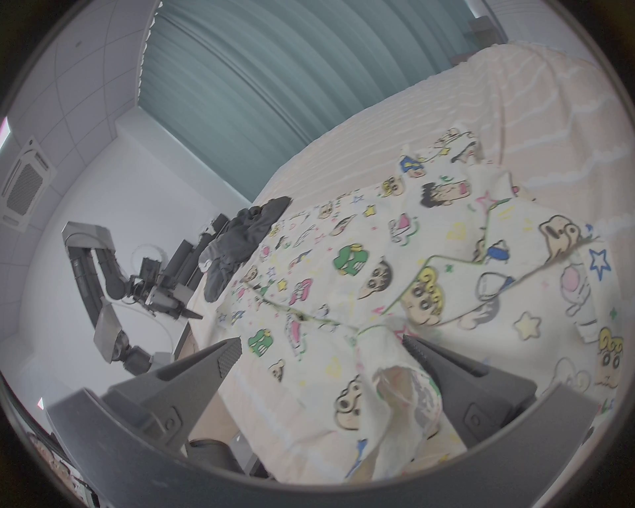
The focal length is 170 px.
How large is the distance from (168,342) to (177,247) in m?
1.37

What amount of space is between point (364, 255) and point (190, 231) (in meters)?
2.70

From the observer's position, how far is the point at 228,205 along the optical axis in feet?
8.01

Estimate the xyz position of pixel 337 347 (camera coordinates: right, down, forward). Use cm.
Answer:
(2.0, 8.8, 14.8)

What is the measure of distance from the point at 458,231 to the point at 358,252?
124mm

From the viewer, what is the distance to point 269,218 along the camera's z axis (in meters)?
0.56

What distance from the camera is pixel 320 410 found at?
0.397 feet

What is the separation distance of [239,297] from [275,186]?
0.86 meters

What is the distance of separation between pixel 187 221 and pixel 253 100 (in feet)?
5.95

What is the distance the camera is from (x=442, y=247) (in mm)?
138

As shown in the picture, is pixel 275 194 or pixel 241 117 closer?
pixel 275 194

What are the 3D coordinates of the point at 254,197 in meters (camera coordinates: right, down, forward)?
(-1.002, -0.888, 2.577)

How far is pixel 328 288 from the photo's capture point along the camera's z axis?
0.23 metres

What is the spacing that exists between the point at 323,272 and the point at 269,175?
2211 millimetres

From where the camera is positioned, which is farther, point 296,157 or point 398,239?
point 296,157

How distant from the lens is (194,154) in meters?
2.05

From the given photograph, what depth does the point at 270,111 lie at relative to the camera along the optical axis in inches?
52.41

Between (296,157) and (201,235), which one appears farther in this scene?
(201,235)

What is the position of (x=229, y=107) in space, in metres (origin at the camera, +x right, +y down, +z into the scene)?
(-0.923, -1.539, 1.339)

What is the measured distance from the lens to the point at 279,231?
1.532 ft

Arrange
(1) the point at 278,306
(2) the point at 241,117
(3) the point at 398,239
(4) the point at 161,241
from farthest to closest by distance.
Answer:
(4) the point at 161,241 > (2) the point at 241,117 > (1) the point at 278,306 > (3) the point at 398,239

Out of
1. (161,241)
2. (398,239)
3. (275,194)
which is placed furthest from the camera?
(161,241)

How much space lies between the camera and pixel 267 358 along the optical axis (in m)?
0.21
